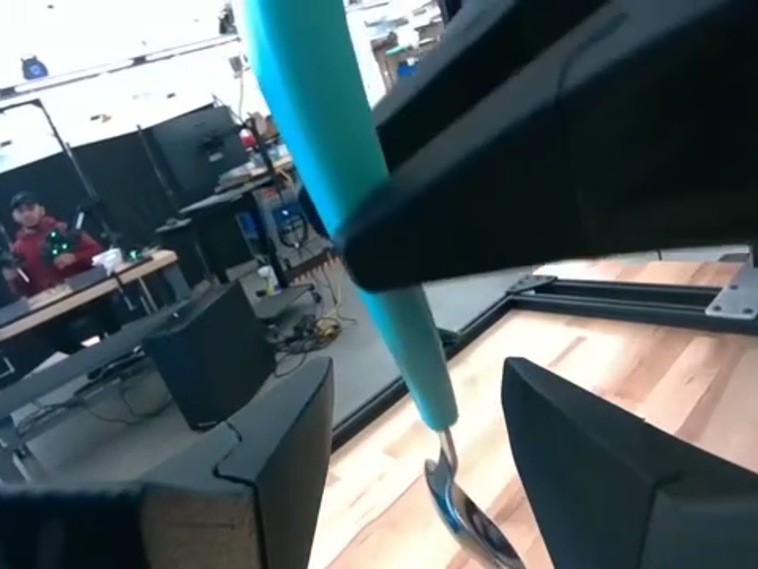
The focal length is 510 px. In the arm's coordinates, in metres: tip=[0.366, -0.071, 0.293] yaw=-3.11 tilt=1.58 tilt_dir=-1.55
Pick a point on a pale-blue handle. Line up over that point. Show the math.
Pale-blue handle: at (299, 37)
Spot straight below the gripper: (419, 378)
Gap right in the picture ≈ -0.001 m
Gap up in the picture ≈ -0.031 m (measured in the arm's xy plane; from this camera angle, the point appears above the landing spot)
Picture right, in the arm's axes = (cos(yaw), sin(yaw)) = (cos(-3.11), sin(-3.11)) = (-1.000, -0.032)
Picture up, in the arm's axes = (-sin(yaw), cos(yaw)) = (0.032, -1.000)
Move = gap right × picture right + gap up × picture up = -0.001 × (-1.000, -0.032) + (-0.031) × (0.032, -1.000) = (0.000, 0.031) m
Target = tip + move = (0.366, -0.071) + (0.000, 0.031) = (0.366, -0.040) m
Length of the move = √(0.000² + 0.031²) = 0.031 m
Lined up already (within 0.02 m)? 0.031 ≥ 0.02, so no
